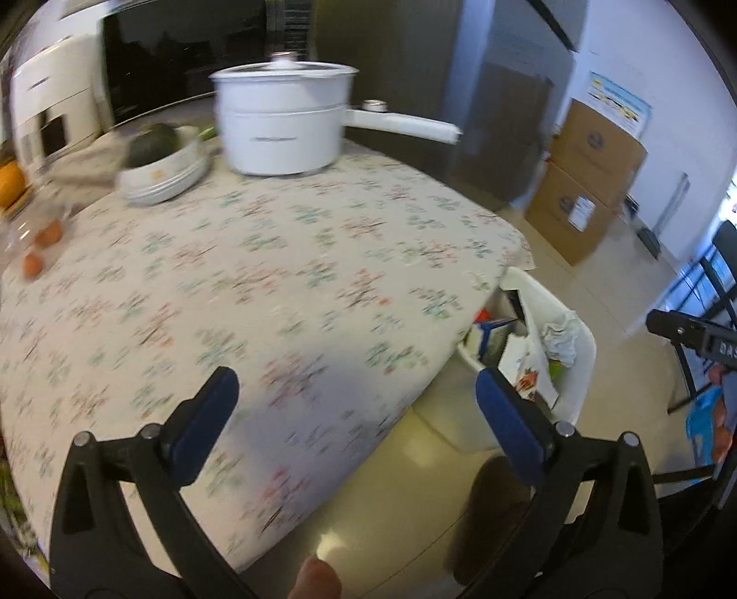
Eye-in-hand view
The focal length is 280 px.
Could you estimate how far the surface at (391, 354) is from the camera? Looks like 24.1 cm.
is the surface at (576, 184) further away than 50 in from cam No.
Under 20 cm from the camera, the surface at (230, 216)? No.
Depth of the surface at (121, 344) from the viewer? Depth: 20.6 cm.
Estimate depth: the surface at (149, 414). The camera is 17.2 cm from the surface at (149, 414).
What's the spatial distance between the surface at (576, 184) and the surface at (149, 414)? Around 127.8 cm.
